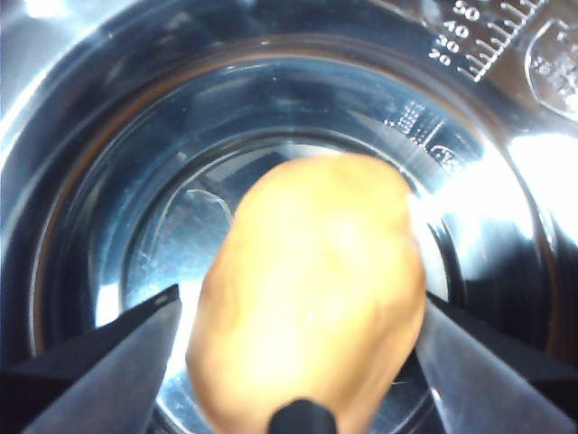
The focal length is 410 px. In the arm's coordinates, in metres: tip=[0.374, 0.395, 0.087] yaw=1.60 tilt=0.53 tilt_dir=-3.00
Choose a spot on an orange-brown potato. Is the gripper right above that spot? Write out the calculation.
Orange-brown potato: pixel (312, 280)
Going straight down, the gripper lands at: (295, 294)
Error right in the image ≈ 0.006 m
Error up in the image ≈ 0.005 m
Image right, in the arm's axes = (cos(yaw), sin(yaw)) = (cos(1.60), sin(1.60)) = (-0.029, 1.000)
Image up, in the arm's axes = (-sin(yaw), cos(yaw)) = (-1.000, -0.029)
Move = error right · image right + error up · image up = 0.006 · (-0.029, 1.000) + 0.005 · (-1.000, -0.029) = (-0.005, 0.006) m
Goal = tip + move = (0.374, 0.395) + (-0.005, 0.006) = (0.369, 0.401) m
Length of the move = √((-0.005)² + 0.006²) = 0.008 m
Lined up (within 0.02 m)? 0.008 < 0.02, so yes
